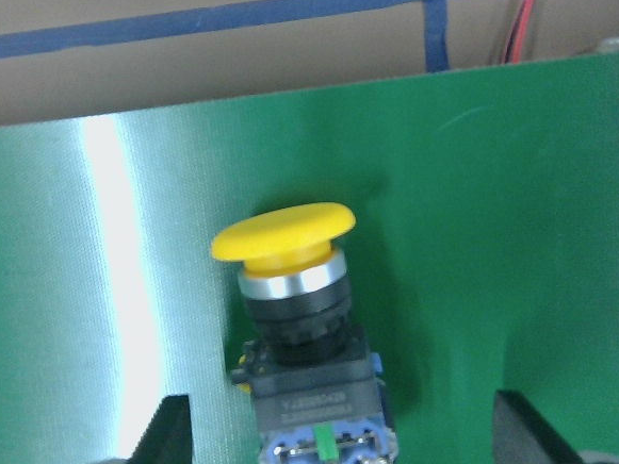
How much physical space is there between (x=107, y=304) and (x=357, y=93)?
10.4 cm

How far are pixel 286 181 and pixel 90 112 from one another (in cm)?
12.4

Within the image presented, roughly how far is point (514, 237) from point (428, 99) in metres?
0.049

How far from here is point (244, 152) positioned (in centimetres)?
14.9

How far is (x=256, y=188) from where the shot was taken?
15.1 cm

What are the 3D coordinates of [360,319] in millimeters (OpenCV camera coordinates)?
(16, 28, 156)

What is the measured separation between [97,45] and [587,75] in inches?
7.63

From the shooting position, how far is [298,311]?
0.435 ft

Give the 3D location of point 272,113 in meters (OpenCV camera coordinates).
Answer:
(-0.011, -0.035, 0.146)

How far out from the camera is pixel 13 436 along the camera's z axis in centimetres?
17.0

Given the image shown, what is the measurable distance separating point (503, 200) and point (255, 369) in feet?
0.287

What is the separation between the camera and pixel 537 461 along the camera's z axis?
0.384 ft

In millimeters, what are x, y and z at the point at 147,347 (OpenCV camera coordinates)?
(-53, 38, 162)

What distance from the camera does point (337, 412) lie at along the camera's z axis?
134 mm

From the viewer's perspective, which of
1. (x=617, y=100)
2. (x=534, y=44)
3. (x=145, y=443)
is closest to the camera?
(x=145, y=443)

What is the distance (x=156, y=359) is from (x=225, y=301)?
0.031 m

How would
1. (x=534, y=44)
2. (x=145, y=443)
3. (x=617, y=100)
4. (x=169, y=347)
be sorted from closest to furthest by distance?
1. (x=145, y=443)
2. (x=617, y=100)
3. (x=169, y=347)
4. (x=534, y=44)

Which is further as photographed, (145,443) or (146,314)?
(146,314)

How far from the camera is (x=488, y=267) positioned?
15.1 cm

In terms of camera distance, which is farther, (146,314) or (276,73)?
(276,73)

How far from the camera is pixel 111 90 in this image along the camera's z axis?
0.724 ft

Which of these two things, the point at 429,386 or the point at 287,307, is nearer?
the point at 287,307

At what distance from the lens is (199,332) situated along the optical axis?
160mm
